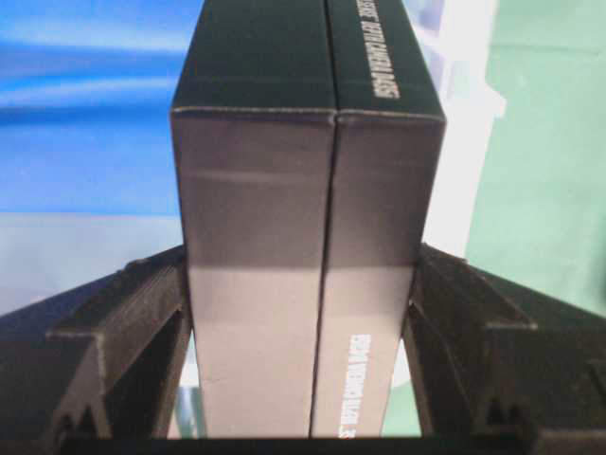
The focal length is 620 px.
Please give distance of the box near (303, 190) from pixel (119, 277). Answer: Roughly 1.6in.
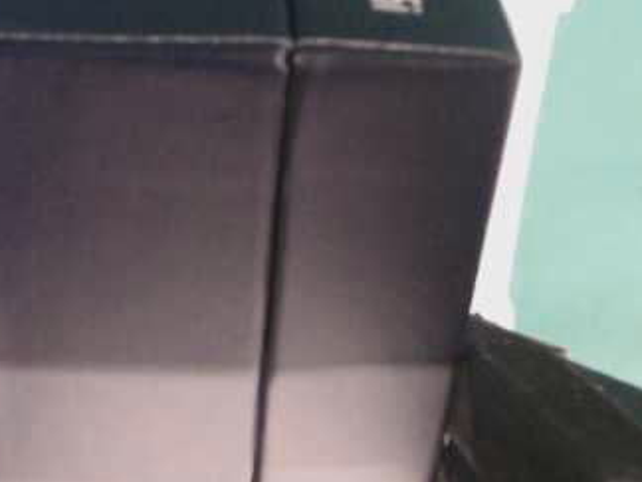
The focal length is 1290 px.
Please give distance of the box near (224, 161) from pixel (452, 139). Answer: Roughly 0.8in.
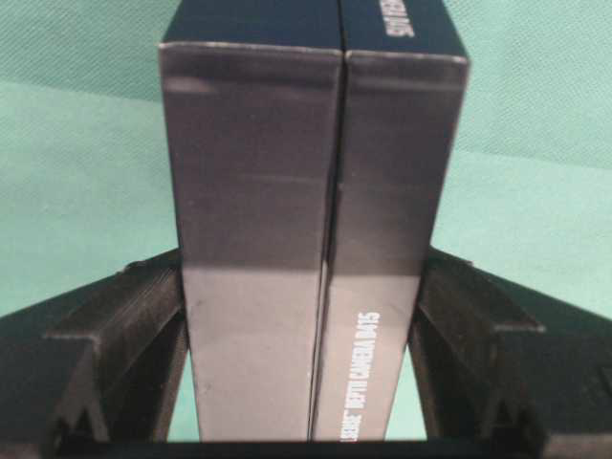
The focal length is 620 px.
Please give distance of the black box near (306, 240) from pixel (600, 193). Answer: Roughly 6.7in.
